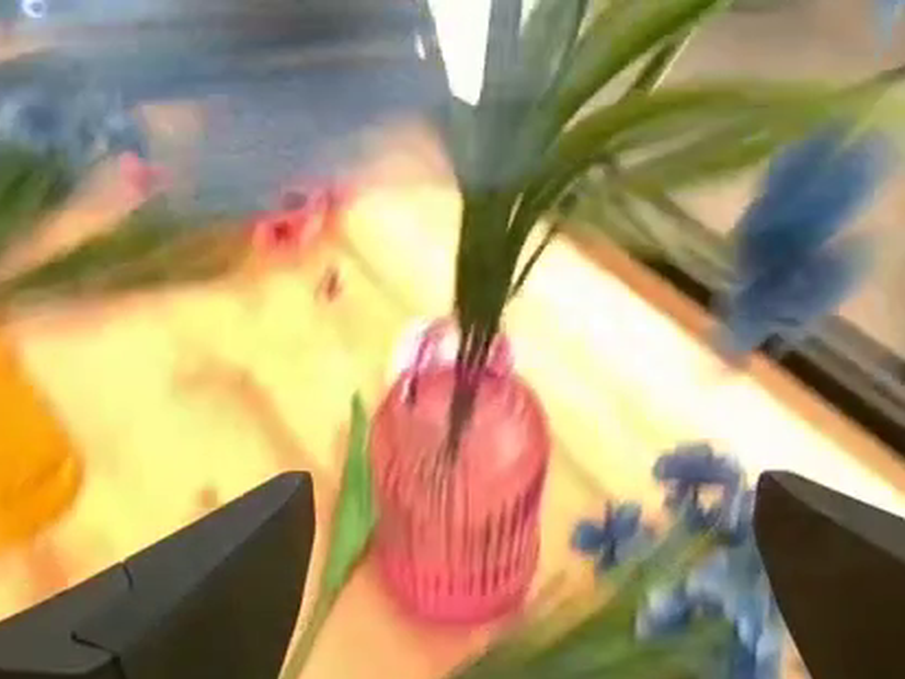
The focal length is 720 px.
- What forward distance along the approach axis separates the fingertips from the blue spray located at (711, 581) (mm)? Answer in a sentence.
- To be level with the blue spray located at (711, 581), the gripper must still advance 122 mm.
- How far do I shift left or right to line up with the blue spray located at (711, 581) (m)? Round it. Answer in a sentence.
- Seen from the wrist camera, the blue spray located at (711, 581) is offset from the fingertips by 0.07 m to the right.
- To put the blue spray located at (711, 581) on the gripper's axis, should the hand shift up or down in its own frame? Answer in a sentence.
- To aim directly at the blue spray located at (711, 581), the end effector must shift, in its own frame, down.
